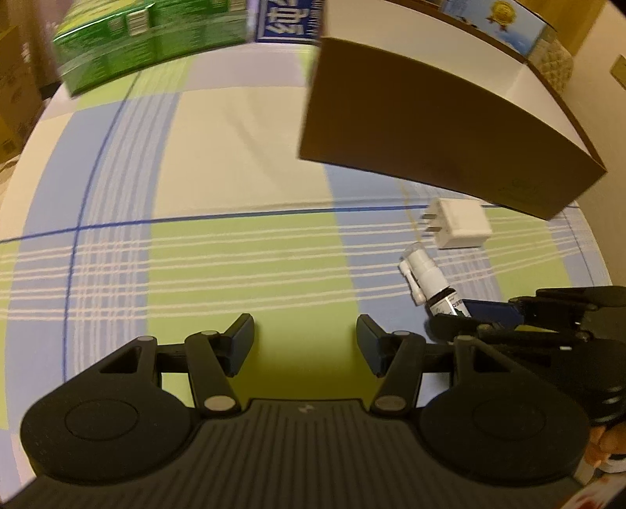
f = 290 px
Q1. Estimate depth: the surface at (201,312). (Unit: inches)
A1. 7.2 in

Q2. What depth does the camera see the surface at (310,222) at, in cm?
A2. 22.6 cm

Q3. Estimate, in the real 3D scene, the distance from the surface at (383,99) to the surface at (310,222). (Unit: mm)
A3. 110 mm

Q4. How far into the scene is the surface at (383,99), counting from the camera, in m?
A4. 0.186 m

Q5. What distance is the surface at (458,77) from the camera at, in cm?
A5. 15.6 cm

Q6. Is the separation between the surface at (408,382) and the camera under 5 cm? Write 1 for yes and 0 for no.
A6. 0

